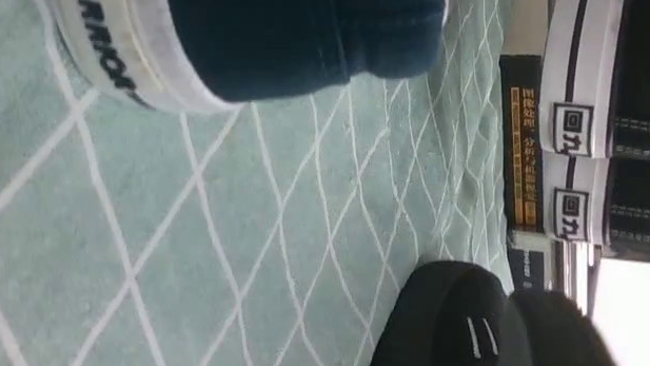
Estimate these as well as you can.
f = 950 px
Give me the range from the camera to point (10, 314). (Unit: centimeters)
approximately 20.9 centimeters

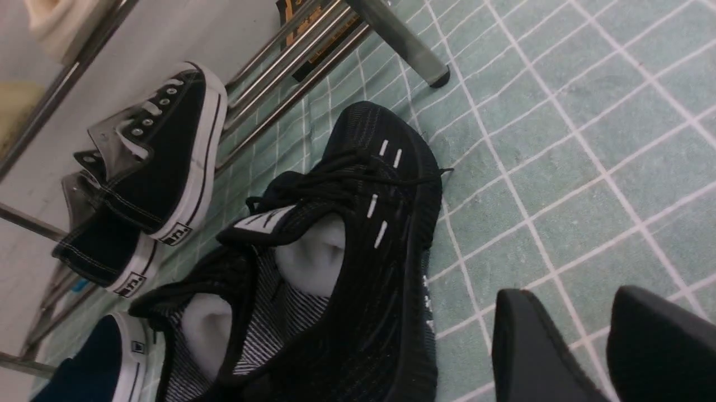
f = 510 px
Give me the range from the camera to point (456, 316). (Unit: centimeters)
approximately 30.3 centimeters

